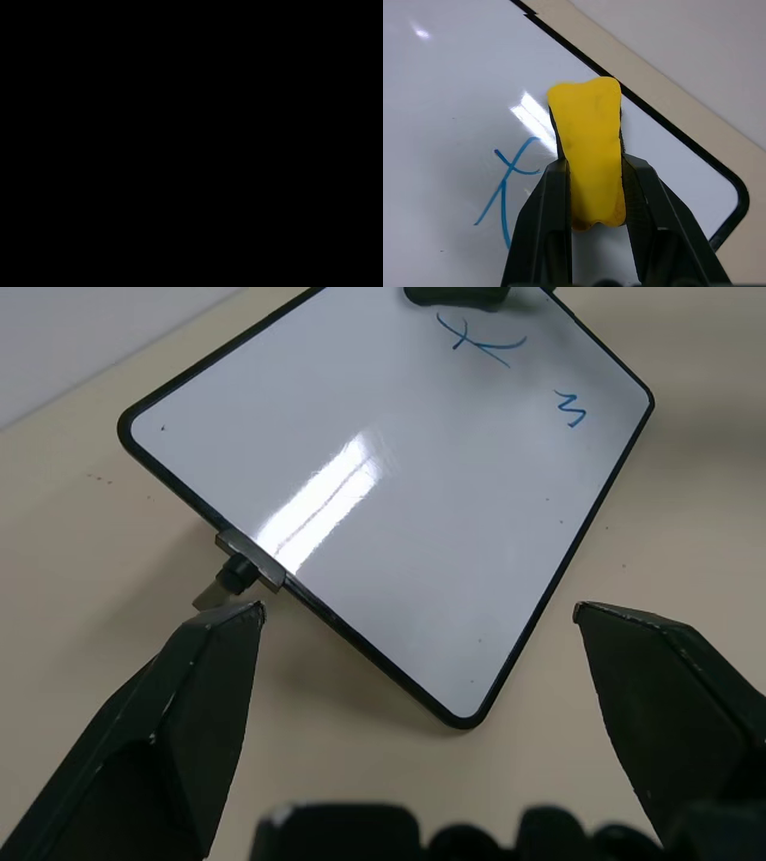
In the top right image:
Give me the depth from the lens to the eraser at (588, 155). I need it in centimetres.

10 cm.

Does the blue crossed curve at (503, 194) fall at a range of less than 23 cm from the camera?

Yep.

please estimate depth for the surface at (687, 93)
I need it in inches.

6 in.

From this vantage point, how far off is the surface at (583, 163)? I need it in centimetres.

10 cm.

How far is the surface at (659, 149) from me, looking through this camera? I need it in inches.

5 in.

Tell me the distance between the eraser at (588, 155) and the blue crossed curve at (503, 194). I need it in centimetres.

6 cm.

